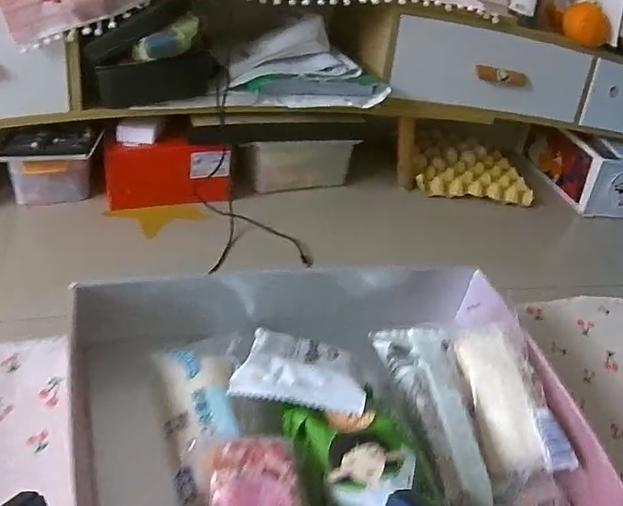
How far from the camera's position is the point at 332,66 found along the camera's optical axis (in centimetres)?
100.1

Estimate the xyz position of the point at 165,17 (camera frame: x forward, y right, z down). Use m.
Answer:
(0.846, -0.206, -0.364)

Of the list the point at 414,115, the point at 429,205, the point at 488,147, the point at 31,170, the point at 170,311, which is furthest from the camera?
the point at 488,147

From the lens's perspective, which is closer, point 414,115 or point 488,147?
point 414,115

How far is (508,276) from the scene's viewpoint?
3.409 feet

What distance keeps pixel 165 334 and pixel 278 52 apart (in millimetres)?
773

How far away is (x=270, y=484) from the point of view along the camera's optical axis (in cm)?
20.8

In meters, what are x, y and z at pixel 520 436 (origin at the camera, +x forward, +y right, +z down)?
(0.274, 0.105, 0.085)

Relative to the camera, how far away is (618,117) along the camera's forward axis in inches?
47.62

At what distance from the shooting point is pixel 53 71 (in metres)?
0.85

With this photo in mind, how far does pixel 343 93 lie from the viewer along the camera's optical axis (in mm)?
987

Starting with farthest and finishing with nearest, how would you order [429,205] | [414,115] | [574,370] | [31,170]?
[429,205] → [414,115] → [31,170] → [574,370]

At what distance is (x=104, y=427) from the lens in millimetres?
259

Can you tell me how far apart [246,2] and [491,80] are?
46.6cm

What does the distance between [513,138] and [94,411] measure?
1.43m

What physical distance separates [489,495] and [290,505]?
0.10 meters

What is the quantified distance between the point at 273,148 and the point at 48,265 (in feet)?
1.46

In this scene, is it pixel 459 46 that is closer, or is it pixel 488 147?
pixel 459 46

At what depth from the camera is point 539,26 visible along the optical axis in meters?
1.09

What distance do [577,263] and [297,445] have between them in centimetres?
104.1

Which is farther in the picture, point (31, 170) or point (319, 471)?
point (31, 170)

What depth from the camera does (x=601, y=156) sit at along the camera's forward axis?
1.23m

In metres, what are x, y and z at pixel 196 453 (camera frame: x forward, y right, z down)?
(0.245, -0.049, 0.086)
